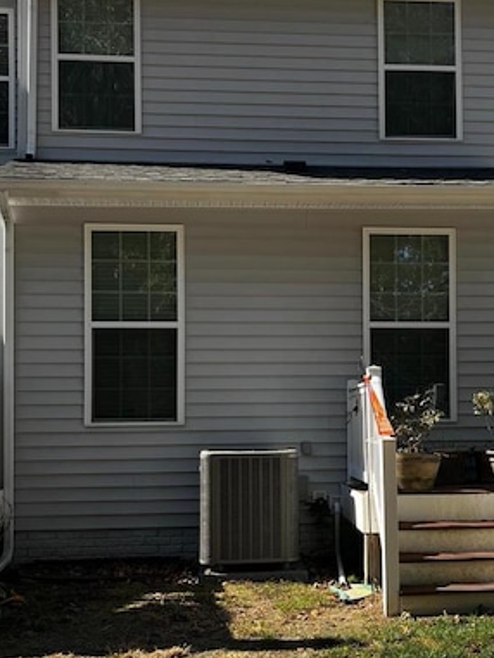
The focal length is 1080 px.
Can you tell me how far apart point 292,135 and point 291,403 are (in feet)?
9.35

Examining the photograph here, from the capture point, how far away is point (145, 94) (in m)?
11.2

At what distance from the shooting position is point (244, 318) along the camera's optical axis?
10.5 m

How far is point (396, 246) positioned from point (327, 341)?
1178mm

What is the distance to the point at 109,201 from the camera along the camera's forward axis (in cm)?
997

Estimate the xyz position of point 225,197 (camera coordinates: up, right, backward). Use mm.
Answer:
(1199, -186, -9991)

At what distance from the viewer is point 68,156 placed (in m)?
11.1

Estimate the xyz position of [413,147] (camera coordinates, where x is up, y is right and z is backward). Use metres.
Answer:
(1.90, 1.75, -11.26)

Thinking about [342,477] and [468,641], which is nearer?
[468,641]

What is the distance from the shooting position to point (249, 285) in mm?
10487

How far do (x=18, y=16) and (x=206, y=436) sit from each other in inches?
195

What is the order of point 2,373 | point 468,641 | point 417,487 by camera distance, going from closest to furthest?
point 468,641 < point 417,487 < point 2,373

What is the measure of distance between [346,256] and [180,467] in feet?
8.52

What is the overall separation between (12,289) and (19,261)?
0.91ft

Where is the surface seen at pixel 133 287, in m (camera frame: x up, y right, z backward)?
(0.39, -1.07, -10.53)

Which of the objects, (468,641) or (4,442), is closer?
(468,641)

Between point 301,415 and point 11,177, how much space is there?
3.43 meters

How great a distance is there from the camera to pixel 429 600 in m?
7.46

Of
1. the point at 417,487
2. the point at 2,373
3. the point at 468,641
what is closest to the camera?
the point at 468,641

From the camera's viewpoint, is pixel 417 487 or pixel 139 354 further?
pixel 139 354

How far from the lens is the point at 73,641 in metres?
7.08

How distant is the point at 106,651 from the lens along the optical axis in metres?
6.73

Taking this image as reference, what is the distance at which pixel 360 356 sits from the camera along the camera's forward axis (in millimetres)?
10486
